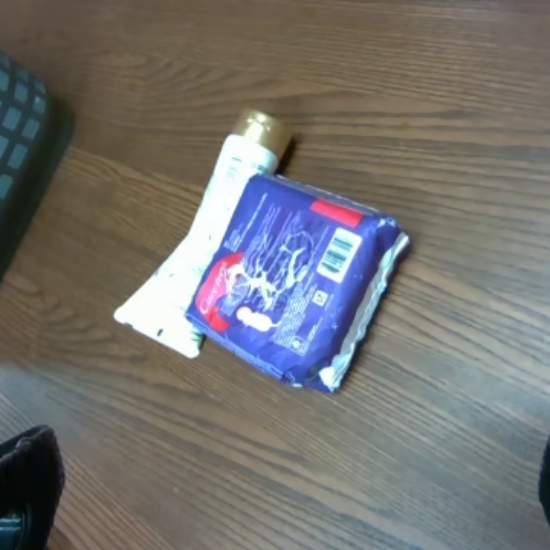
Input: Does a 0.09 m opening suffice to grasp the purple packet across its width?
Output: No.
Input: Where along the depth axis is the purple packet, counting from the camera?
Output: 0.338 m.
Input: How far does the camera sit from the white tube?
Output: 0.416 m.
Input: Any idea how far the purple packet at pixel (289, 275) is from the white tube at pixel (196, 243)?
Output: 0.114 m.
